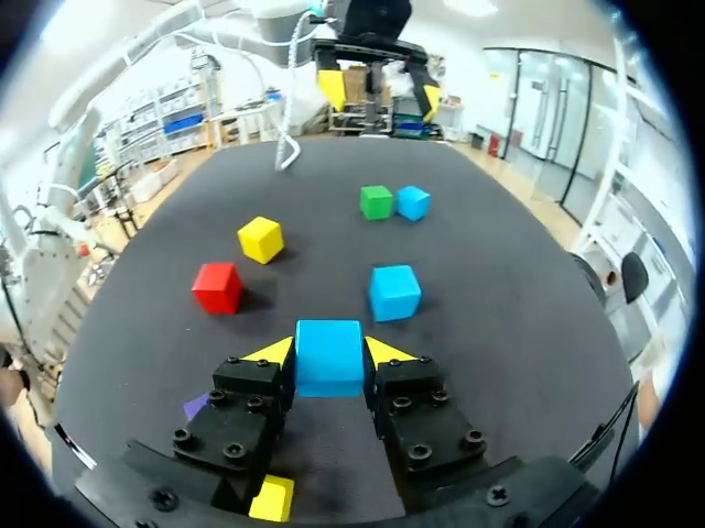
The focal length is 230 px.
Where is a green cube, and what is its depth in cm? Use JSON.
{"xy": [376, 198], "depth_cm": 26.0}
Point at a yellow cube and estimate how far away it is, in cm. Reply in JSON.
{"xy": [260, 237], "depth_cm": 20.2}
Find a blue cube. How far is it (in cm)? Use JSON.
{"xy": [328, 345], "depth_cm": 9.4}
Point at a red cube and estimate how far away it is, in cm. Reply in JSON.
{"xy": [216, 288], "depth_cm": 15.6}
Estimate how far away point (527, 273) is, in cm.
20.6
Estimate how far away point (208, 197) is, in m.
0.332
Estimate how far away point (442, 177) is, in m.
0.387
